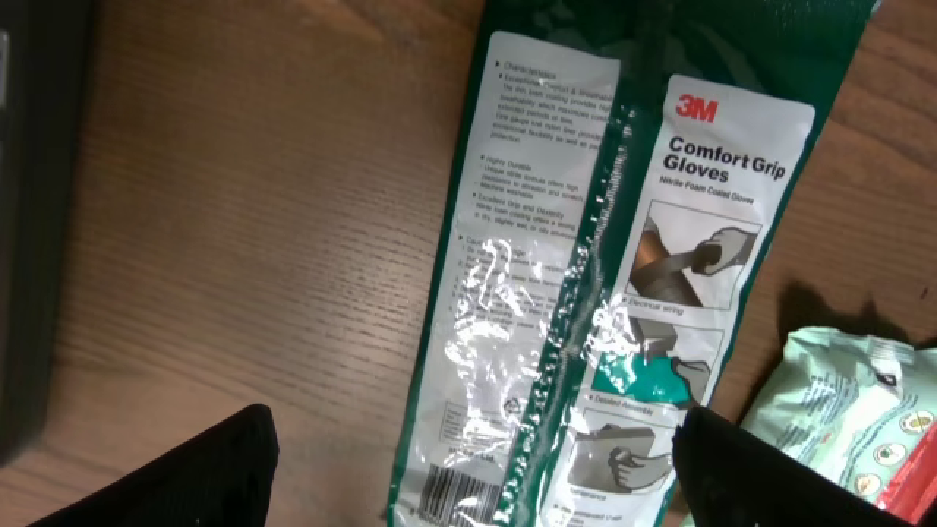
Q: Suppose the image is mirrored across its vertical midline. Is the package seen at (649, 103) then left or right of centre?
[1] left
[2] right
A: [1]
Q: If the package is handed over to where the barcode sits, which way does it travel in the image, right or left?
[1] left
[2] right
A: [1]
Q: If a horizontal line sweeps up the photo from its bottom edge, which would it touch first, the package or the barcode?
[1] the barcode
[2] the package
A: [1]
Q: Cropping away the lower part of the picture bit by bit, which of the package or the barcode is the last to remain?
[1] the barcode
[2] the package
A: [2]
